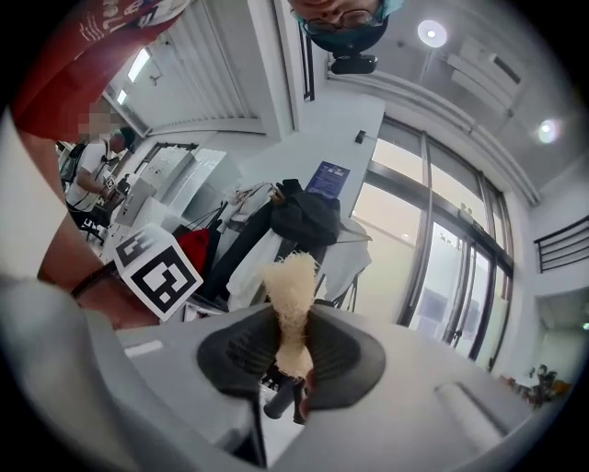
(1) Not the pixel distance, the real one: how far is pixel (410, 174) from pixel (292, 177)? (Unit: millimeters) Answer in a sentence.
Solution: Going straight from pixel (410, 174) to pixel (292, 177) covers 1802 mm.
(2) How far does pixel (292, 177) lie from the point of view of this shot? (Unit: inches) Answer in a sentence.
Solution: Pixel (292, 177) lies at roughly 50.7 in from the camera.
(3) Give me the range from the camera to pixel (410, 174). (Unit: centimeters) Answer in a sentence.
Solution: In camera coordinates, pixel (410, 174) has a depth of 160.1 cm.
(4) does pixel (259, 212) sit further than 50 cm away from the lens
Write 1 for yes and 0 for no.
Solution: 1
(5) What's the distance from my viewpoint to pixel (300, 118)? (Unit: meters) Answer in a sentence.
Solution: Pixel (300, 118) has a depth from the camera of 1.415 m.
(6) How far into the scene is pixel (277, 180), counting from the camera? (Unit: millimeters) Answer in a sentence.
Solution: Pixel (277, 180) sits 1296 mm from the camera.
